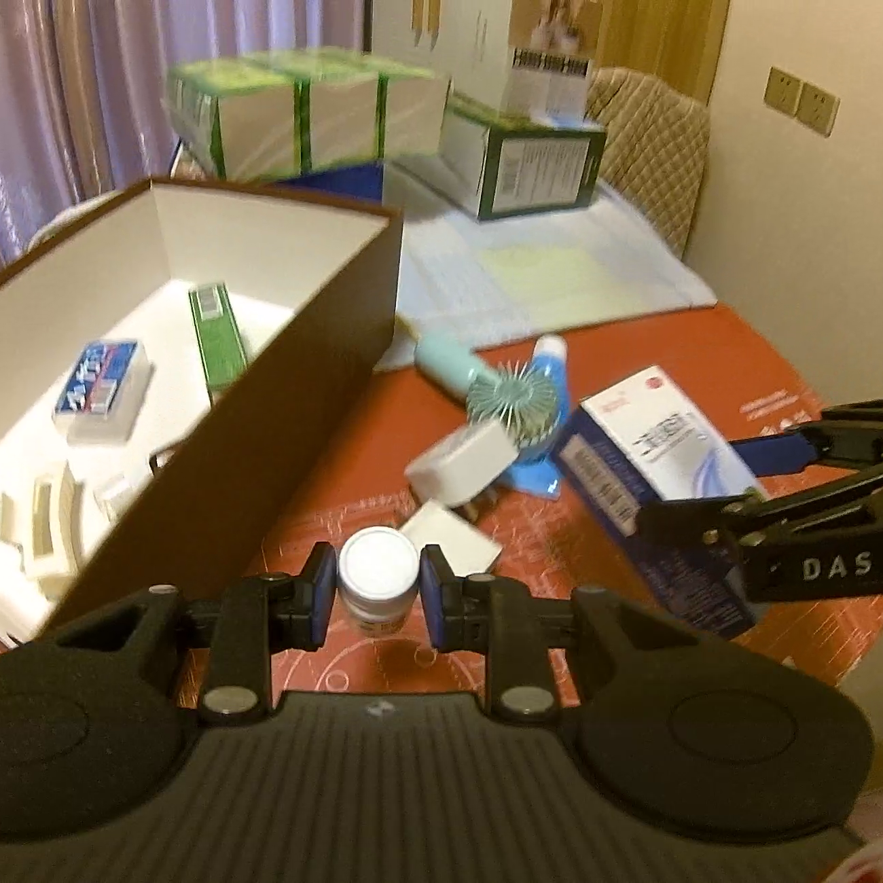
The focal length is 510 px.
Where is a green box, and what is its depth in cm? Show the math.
Position in the image: (216, 337)
Opposite edges: (198, 347), (242, 338)
Span in pixels = √((242 - 198)² + (347 - 338)²) = 45 px
Physical span ≈ 3.0 cm
Distance from the camera = focal length × physical span / span in pixels = 510 × 3.0 / 45 = 34.0 cm
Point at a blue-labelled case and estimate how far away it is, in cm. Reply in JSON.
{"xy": [100, 390], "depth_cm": 31.9}
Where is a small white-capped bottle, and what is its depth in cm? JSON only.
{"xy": [379, 571], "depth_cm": 14.1}
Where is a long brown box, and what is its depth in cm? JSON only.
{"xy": [284, 421], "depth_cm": 26.4}
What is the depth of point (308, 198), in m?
0.35
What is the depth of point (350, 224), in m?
0.35
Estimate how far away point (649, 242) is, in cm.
57.7
